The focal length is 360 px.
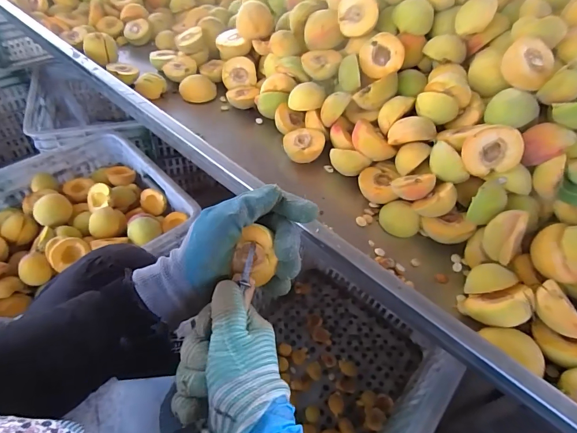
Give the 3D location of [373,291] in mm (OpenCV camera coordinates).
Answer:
(100, 88, 430)

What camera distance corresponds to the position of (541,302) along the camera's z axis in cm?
37.6

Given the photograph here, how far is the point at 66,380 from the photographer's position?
0.981 feet

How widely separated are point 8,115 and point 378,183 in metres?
1.07

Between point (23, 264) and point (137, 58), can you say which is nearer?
point (23, 264)

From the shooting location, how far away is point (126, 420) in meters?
0.37

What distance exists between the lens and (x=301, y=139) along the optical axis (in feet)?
1.86

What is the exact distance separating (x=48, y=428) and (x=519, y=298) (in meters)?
0.42

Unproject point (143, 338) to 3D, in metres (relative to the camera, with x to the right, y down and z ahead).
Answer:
(-0.126, 0.106, 0.306)

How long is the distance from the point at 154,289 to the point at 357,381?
1.873 ft

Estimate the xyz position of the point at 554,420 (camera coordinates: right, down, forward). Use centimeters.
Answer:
(23.2, 17.8, 32.6)

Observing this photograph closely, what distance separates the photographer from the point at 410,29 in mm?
571

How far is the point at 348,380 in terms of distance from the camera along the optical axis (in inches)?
28.86

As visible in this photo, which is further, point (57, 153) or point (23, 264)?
point (57, 153)

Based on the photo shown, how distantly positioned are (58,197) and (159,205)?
0.19 metres

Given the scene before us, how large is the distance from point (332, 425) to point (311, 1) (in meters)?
0.76

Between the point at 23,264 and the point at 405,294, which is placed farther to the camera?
the point at 23,264

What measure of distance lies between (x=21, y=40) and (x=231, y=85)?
1.01 m

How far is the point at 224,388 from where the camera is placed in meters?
0.25

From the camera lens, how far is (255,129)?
645 millimetres

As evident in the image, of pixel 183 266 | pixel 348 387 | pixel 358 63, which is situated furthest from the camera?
pixel 348 387

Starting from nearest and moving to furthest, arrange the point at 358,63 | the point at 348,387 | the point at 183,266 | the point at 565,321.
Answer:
the point at 183,266
the point at 565,321
the point at 358,63
the point at 348,387

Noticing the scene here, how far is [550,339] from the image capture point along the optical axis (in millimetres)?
382
